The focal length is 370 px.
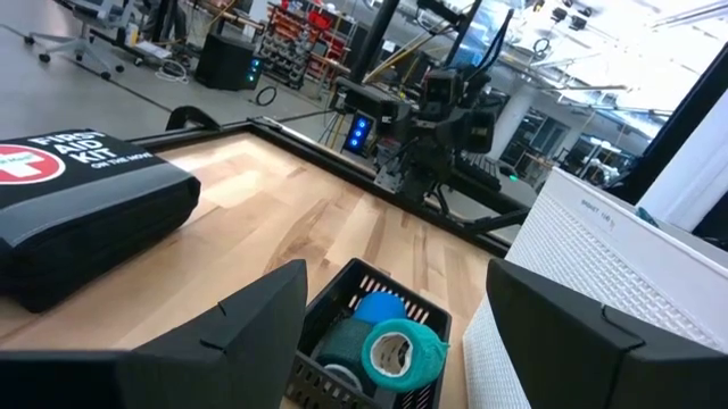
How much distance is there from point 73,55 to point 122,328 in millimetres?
4300

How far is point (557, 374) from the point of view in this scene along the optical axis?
0.244ft

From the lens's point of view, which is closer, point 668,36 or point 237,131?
point 237,131

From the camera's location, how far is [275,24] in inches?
196.79

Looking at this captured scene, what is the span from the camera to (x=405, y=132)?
22.87 inches

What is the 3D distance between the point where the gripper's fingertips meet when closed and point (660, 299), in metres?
0.143

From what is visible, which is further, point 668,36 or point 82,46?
point 668,36

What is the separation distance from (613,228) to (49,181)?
373 mm

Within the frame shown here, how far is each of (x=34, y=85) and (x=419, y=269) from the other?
3.250m

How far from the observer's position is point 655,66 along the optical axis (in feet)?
13.698

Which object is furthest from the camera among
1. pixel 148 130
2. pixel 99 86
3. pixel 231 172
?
pixel 99 86

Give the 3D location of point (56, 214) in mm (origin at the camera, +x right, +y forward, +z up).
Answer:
(-199, 234, -4)

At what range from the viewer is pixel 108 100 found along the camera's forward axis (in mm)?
2862

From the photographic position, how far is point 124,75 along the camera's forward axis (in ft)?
11.490

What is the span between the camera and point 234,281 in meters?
0.349

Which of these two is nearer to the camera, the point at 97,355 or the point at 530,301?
the point at 97,355

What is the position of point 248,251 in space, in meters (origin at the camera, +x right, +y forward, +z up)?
(-0.129, 0.402, -0.047)

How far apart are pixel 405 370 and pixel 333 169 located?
1.843 feet

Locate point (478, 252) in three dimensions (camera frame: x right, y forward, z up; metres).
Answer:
(0.219, 0.727, -0.088)

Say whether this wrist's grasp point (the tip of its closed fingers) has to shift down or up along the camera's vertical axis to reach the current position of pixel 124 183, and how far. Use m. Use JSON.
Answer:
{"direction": "up", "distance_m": 0.039}

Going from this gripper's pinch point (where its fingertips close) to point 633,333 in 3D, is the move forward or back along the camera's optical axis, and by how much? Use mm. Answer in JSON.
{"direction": "back", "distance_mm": 46}

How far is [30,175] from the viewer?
25.1 centimetres

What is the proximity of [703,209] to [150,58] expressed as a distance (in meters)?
5.795

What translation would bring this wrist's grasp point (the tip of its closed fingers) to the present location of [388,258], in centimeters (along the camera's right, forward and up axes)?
(2.0, 42.6, -5.4)

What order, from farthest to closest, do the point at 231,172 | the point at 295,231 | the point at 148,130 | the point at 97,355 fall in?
the point at 148,130
the point at 231,172
the point at 295,231
the point at 97,355

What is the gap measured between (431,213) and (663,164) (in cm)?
42.1

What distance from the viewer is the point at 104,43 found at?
12.561ft
